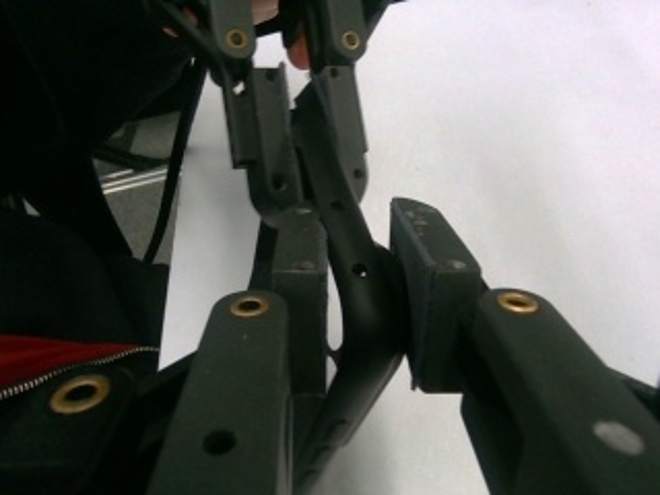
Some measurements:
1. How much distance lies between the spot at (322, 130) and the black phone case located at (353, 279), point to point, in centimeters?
5.3 cm
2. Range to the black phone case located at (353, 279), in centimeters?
9.3 cm
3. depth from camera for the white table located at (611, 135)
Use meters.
0.304 m
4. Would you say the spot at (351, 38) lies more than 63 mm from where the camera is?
yep
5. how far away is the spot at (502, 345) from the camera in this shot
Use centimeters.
6.3 cm
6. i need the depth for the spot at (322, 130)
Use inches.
5.0 in
